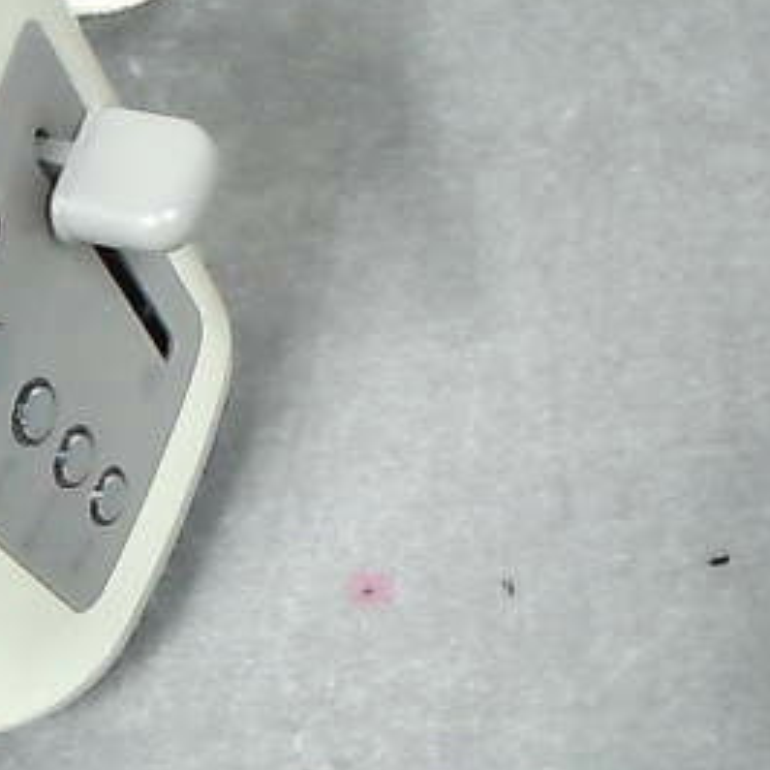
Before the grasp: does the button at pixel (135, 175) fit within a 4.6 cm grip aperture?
Yes.
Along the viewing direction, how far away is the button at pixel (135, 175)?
About 24.4 cm from the camera.
